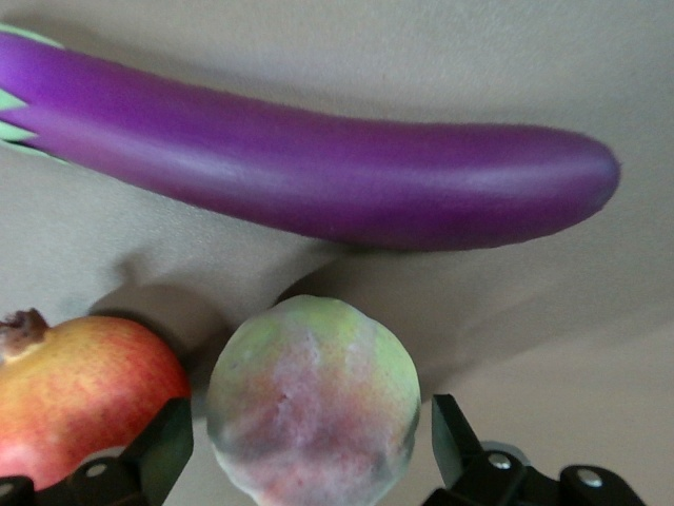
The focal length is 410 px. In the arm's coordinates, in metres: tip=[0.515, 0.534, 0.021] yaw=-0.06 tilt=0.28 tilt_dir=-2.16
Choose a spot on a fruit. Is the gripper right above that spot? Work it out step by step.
Fruit: at (312, 400)
Spot straight below the gripper: (312, 403)
Gap right in the picture ≈ 0.007 m
Gap up in the picture ≈ 0.028 m
Picture right, in the arm's axes = (cos(yaw), sin(yaw)) = (cos(-0.06), sin(-0.06)) = (0.998, -0.060)
Picture up, in the arm's axes = (-sin(yaw), cos(yaw)) = (0.060, 0.998)
Move = gap right × picture right + gap up × picture up = 0.007 × (0.998, -0.060) + 0.028 × (0.060, 0.998) = (0.009, 0.028) m
Goal = tip + move = (0.515, 0.534) + (0.009, 0.028) = (0.524, 0.562) m
Length of the move = √(0.009² + 0.028²) = 0.029 m
Lined up (within 0.02 m)? 0.029 ≥ 0.02, so no
